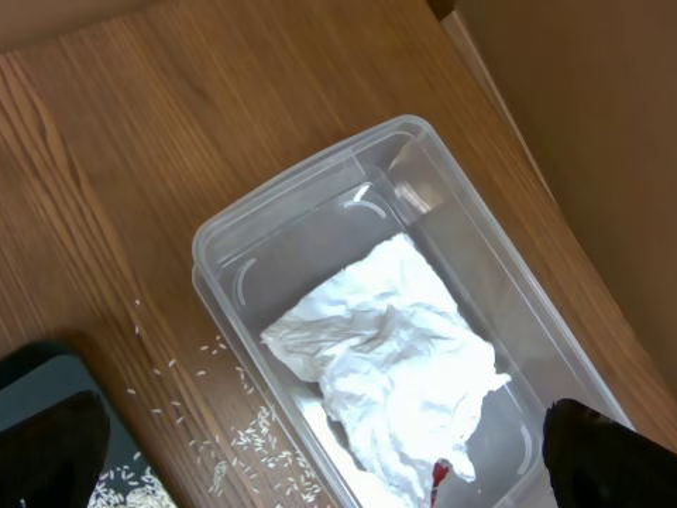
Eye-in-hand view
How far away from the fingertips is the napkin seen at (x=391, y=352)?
246 millimeters.
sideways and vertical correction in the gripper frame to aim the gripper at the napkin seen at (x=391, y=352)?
Right by 45 millimeters and down by 137 millimeters.
